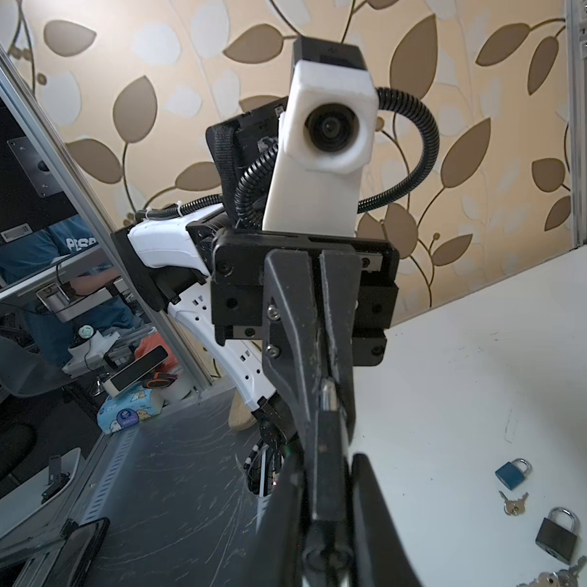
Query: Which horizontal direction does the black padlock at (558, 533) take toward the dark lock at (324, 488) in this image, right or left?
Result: left
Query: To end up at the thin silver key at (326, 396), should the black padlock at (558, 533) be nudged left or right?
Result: left
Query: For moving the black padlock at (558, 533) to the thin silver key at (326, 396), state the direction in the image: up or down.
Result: up
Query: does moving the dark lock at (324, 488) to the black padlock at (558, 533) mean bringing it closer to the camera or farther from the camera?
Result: farther
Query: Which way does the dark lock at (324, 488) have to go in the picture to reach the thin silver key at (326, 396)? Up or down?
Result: up
